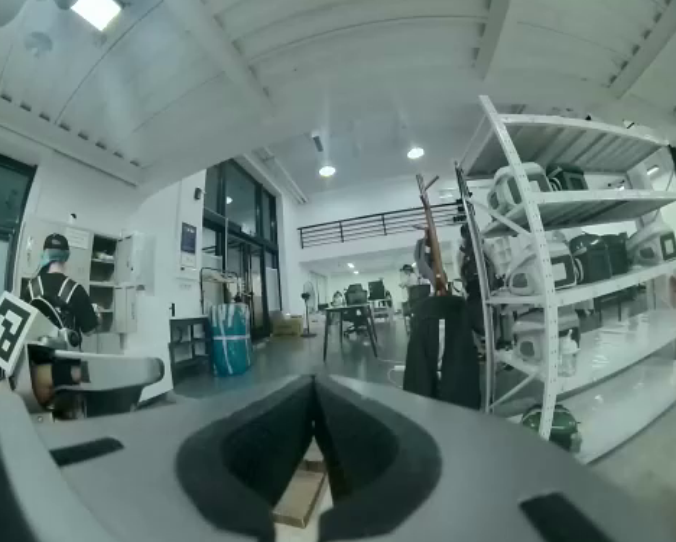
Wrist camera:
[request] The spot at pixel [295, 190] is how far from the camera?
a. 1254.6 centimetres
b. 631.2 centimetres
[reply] b. 631.2 centimetres
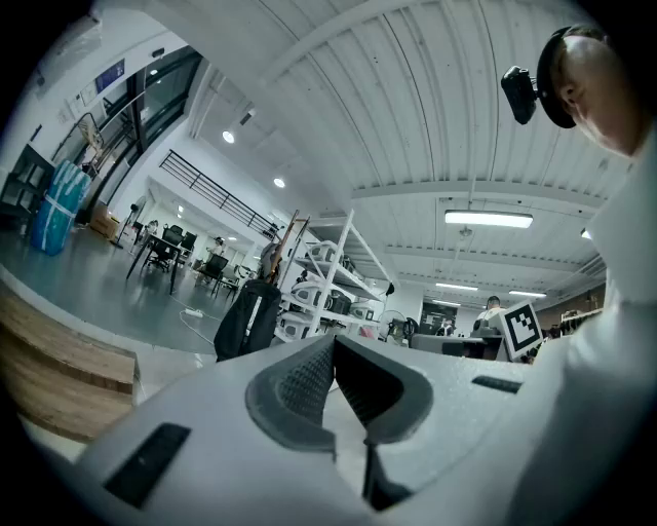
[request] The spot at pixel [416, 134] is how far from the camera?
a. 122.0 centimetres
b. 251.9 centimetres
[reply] a. 122.0 centimetres
